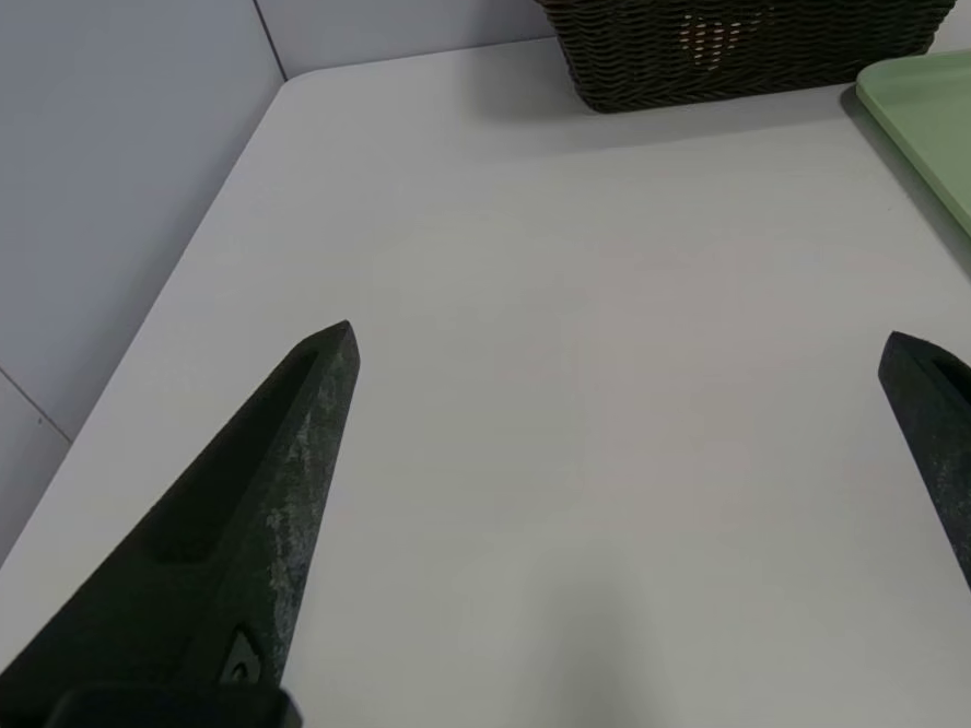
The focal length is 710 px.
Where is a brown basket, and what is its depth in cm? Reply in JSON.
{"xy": [674, 36], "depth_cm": 43.4}
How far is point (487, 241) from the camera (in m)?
0.384
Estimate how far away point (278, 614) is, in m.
0.085
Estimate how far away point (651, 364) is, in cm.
30.2
